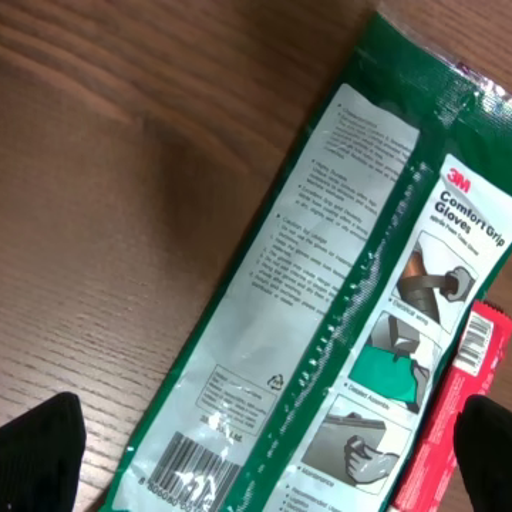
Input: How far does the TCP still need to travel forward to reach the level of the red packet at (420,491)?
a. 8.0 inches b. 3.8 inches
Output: b. 3.8 inches
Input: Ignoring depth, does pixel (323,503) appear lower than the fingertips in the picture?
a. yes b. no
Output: a. yes
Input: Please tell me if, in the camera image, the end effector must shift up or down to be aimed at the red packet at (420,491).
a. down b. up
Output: a. down
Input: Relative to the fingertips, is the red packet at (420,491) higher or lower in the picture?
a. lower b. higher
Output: a. lower
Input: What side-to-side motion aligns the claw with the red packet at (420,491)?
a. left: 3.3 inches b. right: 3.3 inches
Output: b. right: 3.3 inches
